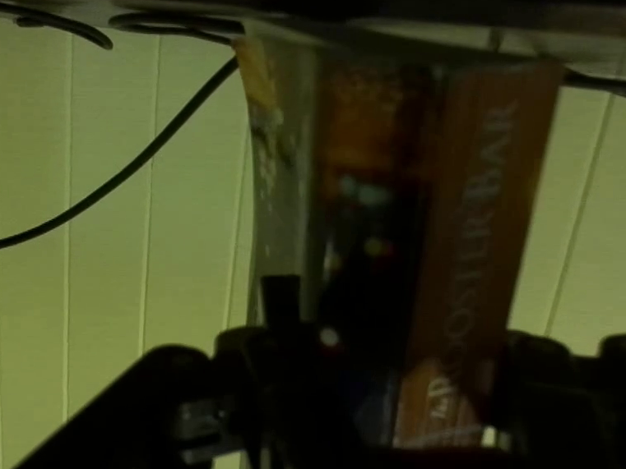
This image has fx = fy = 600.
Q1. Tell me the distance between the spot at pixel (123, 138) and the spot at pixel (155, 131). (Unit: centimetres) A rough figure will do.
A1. 3

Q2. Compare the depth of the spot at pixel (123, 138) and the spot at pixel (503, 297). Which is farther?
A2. spot at pixel (123, 138)

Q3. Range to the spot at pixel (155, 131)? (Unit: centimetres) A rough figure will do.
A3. 49

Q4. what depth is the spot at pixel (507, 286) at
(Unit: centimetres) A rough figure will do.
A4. 13

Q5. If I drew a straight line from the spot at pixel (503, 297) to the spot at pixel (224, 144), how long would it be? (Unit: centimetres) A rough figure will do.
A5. 38

